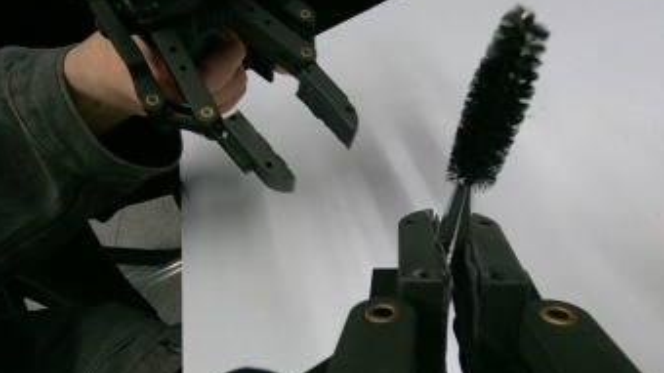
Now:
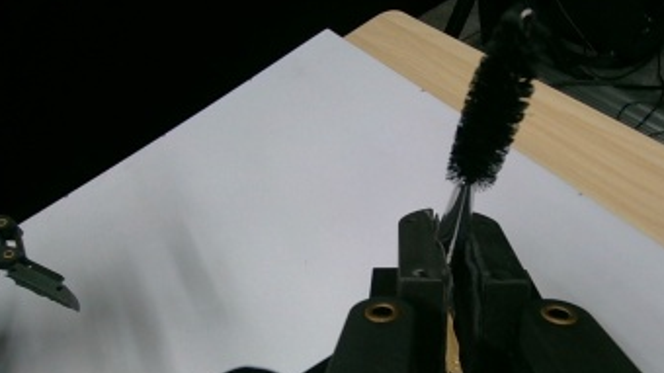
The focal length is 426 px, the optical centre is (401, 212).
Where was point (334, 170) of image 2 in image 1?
[570, 31]
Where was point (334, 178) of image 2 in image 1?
[571, 38]
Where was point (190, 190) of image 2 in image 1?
[398, 51]
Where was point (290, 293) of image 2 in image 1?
[523, 136]
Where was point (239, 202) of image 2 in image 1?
[454, 60]
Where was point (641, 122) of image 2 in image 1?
out of view
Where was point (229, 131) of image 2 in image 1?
[439, 4]
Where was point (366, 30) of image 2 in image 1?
out of view
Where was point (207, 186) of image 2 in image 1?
[417, 47]
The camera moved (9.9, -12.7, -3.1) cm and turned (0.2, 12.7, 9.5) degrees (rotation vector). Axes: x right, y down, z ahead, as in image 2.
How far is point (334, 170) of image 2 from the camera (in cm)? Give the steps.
Match in image 1: (570, 31)
Lens distortion: small
With the camera's turn undone = (570, 31) rotated by (-0.2, -12.7, -9.5) degrees = (439, 26)
Shift in y = 26 - 170 = -144 px
Pixels from centre = 26 - 212 = -186 px
Depth = (focal length * move down - pixels from centre * move ahead) / shift = (426 * (-12.7) - (-186) * (-3.1)) / (-144) = (-5410.2 - 576.6) / (-144) = -5986.8 / (-144) = 41.6 cm
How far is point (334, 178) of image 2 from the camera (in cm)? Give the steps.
Match in image 1: (571, 38)
Lens distortion: small
With the camera's turn undone = (571, 38) rotated by (-0.2, -12.7, -9.5) degrees = (441, 32)
Shift in y = 32 - 178 = -146 px
Pixels from centre = 32 - 212 = -180 px
Depth = (focal length * move down - pixels from centre * move ahead) / shift = (426 * (-12.7) - (-180) * (-3.1)) / (-146) = (-5410.2 - 558) / (-146) = -5968.2 / (-146) = 40.9 cm
